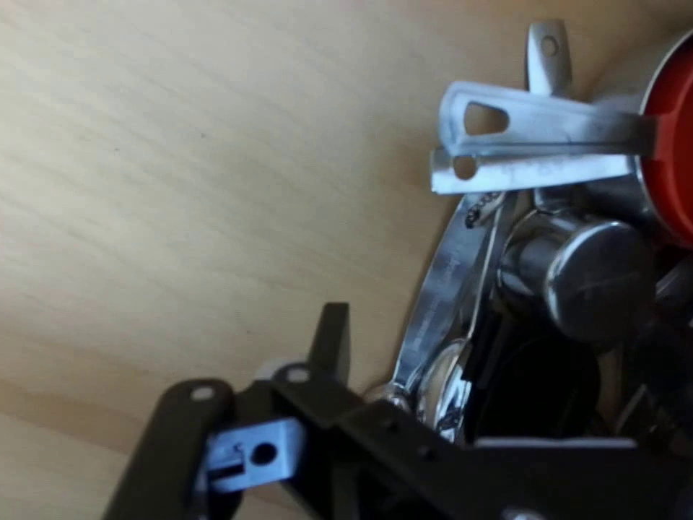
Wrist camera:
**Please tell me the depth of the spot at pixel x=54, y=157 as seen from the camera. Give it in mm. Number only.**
173

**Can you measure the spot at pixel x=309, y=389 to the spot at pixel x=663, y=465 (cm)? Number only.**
6.6

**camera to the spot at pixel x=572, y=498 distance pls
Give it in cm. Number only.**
8.0

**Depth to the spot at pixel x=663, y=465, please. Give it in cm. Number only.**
8.5

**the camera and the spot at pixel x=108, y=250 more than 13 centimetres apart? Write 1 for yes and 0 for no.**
1

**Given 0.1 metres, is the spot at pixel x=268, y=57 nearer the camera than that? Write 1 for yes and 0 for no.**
0

